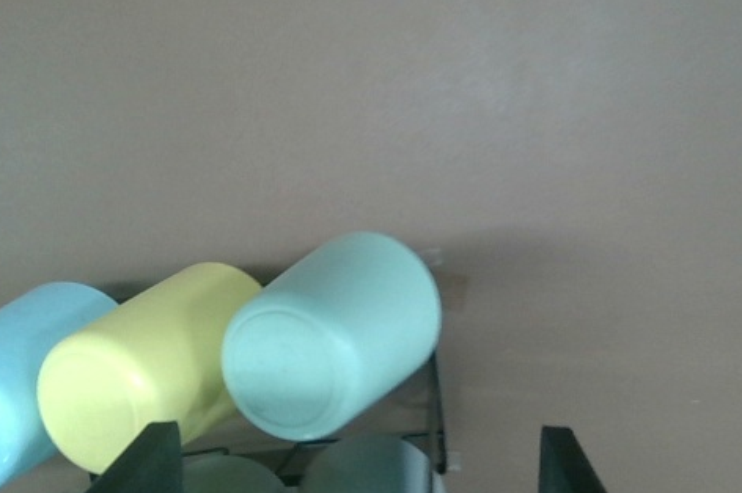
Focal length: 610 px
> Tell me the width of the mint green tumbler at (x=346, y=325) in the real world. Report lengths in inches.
2.3 inches
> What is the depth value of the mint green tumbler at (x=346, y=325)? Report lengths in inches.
8.5 inches
